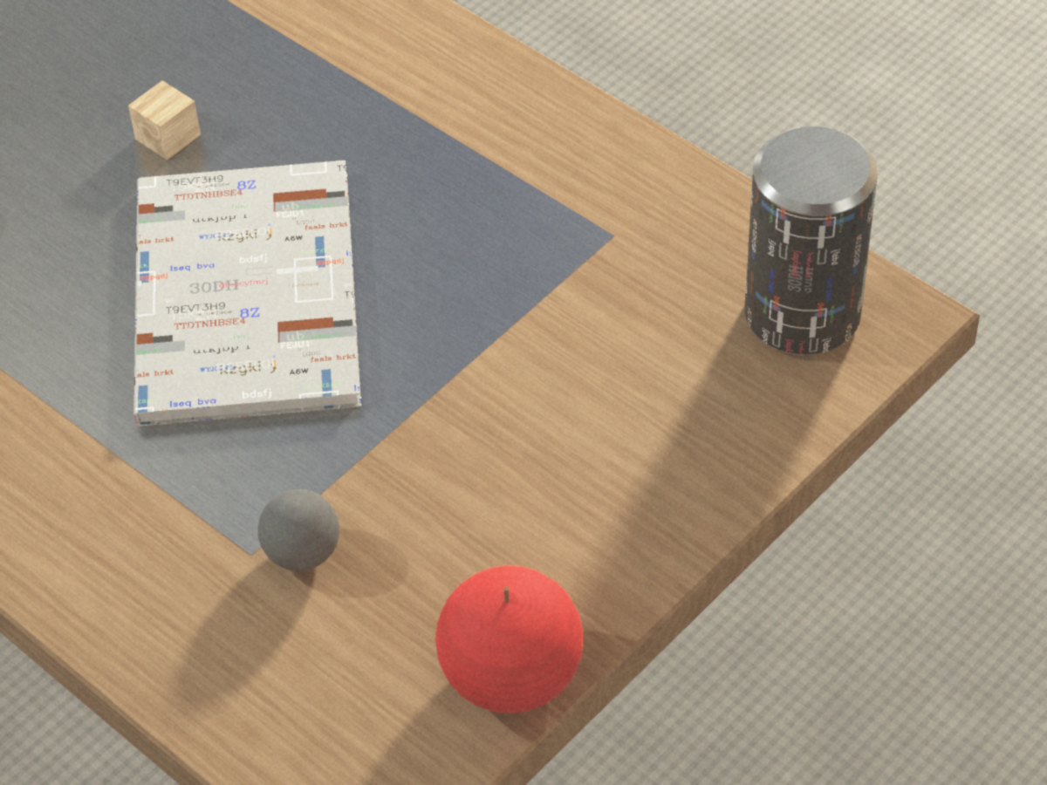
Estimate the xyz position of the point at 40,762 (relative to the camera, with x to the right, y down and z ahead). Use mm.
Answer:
(-415, 318, 2104)

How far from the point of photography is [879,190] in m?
2.505

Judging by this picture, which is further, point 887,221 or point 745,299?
point 887,221

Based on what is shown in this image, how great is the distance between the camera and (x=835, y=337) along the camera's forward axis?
1.367 meters

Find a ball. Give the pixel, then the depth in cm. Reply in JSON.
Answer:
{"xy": [298, 529], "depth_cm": 126.3}

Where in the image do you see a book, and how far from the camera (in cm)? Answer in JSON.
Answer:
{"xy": [244, 294], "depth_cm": 140.4}

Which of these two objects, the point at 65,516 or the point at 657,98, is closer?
the point at 65,516

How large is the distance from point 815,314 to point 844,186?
8.6 centimetres

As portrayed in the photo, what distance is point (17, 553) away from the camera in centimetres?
130.7

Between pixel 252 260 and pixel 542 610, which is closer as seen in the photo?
pixel 542 610

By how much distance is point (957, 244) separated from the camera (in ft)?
8.051

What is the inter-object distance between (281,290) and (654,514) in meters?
0.261

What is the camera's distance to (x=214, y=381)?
53.66 inches

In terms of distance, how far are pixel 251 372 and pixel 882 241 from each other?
1.215m

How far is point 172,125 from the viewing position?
1.478m

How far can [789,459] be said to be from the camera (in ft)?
4.368

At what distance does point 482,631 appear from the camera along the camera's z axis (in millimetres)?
1190

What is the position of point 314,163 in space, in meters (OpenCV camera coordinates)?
(-0.125, -0.137, 1.469)

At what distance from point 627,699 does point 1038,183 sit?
75.1cm
